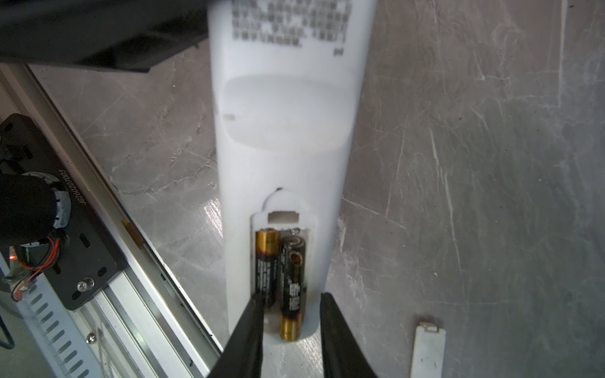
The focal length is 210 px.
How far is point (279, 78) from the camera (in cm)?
6.3
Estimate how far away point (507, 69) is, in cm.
19.8
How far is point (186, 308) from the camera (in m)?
0.22
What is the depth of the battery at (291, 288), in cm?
9.2
